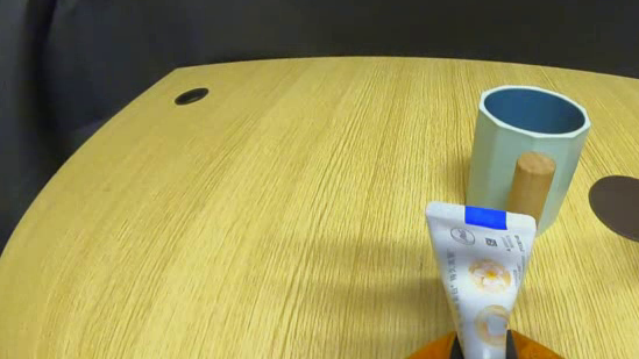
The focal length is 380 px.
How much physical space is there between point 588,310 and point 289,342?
0.573 ft

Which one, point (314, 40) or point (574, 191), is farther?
point (314, 40)

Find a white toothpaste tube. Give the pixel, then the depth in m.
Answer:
(482, 270), 0.123 m

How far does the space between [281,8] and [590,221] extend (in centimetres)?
56.2

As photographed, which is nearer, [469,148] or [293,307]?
[293,307]

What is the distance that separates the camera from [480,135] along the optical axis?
198mm

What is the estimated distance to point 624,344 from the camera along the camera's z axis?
13.5cm

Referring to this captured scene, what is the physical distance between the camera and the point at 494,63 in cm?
48.4

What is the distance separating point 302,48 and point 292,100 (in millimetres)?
202

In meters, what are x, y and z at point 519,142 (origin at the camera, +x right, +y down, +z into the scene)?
(0.102, -0.023, 0.171)

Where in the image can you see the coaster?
(633, 208)

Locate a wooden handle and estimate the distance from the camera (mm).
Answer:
[532,185], 146 mm

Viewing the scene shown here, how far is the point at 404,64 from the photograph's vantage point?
0.500 metres

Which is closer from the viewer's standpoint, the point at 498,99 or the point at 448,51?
the point at 498,99

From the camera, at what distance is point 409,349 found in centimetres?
17.4

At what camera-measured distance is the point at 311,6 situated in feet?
1.776

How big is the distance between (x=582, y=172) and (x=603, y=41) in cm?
34.0

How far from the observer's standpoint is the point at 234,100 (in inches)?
18.66

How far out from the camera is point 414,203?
263 mm

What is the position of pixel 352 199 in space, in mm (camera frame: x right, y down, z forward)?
(24, 17, 279)
